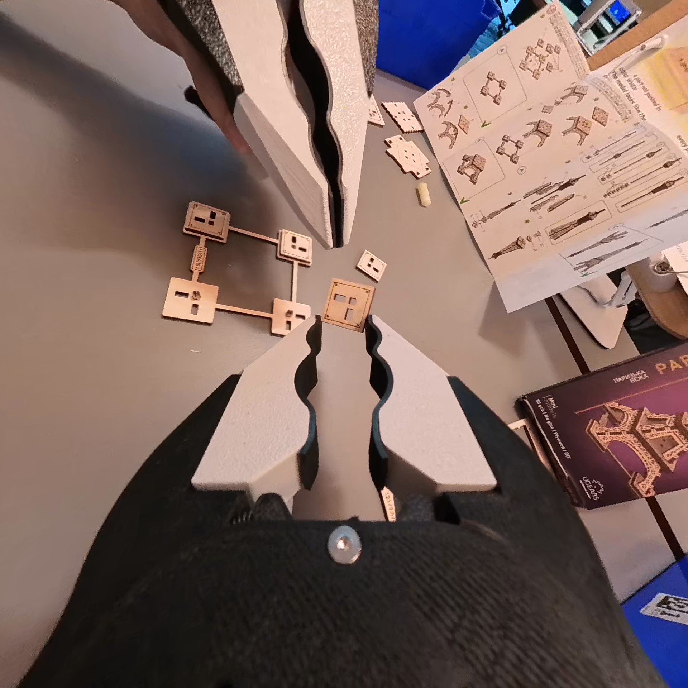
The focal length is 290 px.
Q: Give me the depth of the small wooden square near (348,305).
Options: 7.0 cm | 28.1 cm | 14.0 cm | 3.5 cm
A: 14.0 cm
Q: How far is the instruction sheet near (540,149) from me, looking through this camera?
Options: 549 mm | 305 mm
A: 305 mm
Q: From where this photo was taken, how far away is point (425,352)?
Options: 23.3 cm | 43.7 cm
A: 23.3 cm
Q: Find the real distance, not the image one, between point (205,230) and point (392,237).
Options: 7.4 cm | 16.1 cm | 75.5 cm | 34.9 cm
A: 16.1 cm
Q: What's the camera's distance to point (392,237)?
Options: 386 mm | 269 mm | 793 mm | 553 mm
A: 269 mm
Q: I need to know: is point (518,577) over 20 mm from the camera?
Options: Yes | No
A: Yes
